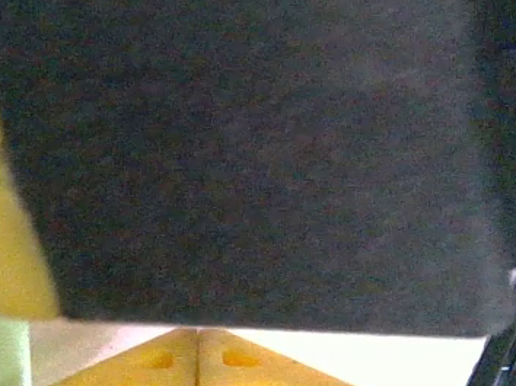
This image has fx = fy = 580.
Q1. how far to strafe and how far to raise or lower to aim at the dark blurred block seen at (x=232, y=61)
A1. Move the gripper 0.1 cm right and 6.2 cm up.

